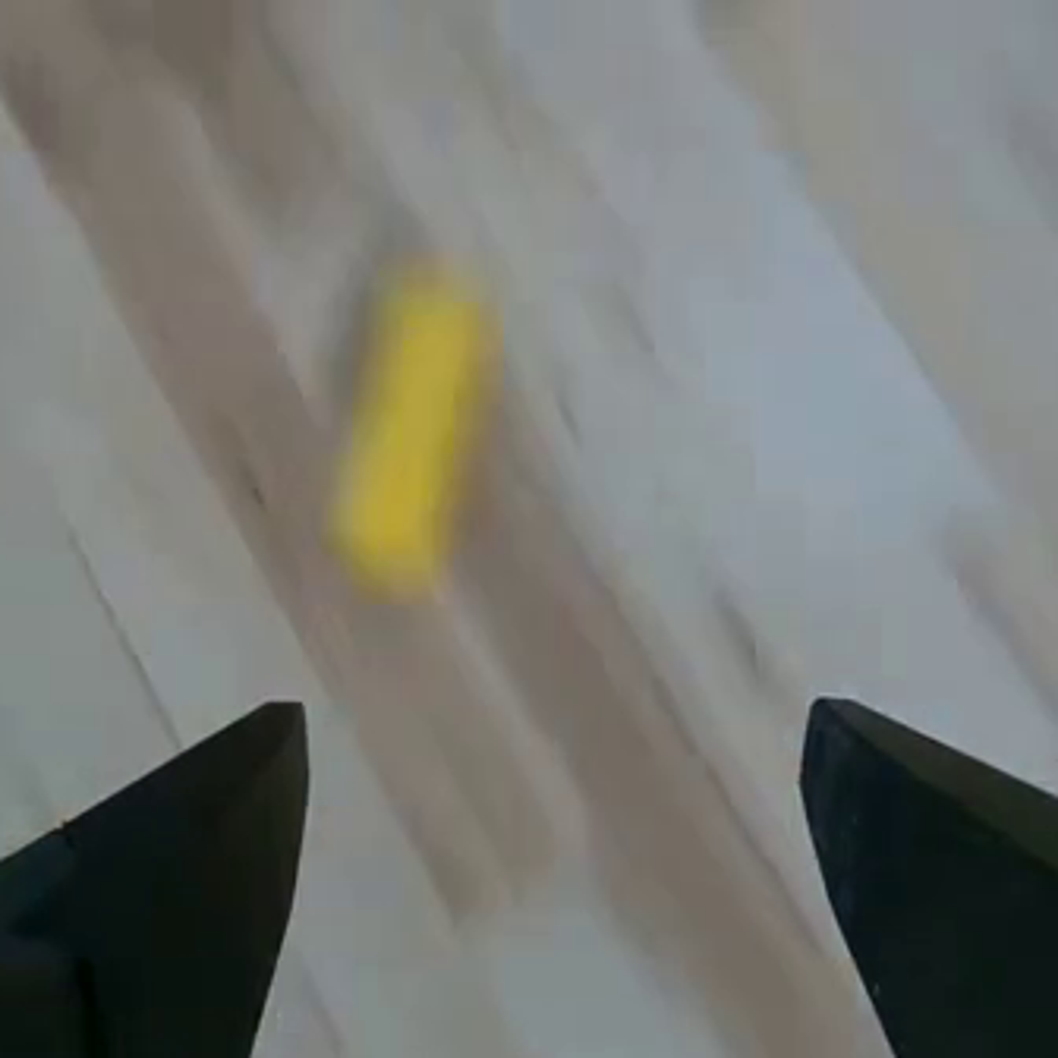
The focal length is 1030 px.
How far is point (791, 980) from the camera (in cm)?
25.6
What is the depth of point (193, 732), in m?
0.284
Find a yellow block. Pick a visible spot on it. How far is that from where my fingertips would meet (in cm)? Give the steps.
Where the fingertips would meet: pixel (565, 749), depth ≈ 10.9 cm
Yellow block: pixel (429, 382), depth ≈ 26.1 cm
Forward = object depth − fingertip depth = 26.1 − 10.9 = 15.2 cm
Right of the fingertips ≈ -2.0 cm
Down from the fingertips ≈ -6.7 cm
Total distance = √(forward² + right² + down²) = √(15.2² + (-2.0)² + (-6.7)²) = 16.7 cm
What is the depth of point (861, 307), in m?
0.260
